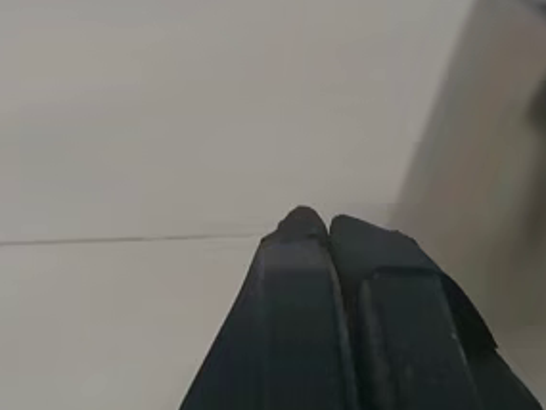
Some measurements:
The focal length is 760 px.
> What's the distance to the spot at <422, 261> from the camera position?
8 centimetres, roughly.
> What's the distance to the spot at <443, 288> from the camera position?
7 centimetres, roughly.
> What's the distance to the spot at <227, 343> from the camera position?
7 centimetres, roughly.
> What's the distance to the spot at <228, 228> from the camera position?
19 centimetres, roughly.
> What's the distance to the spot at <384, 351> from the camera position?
7 centimetres, roughly.
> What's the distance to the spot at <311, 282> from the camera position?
7 centimetres, roughly.
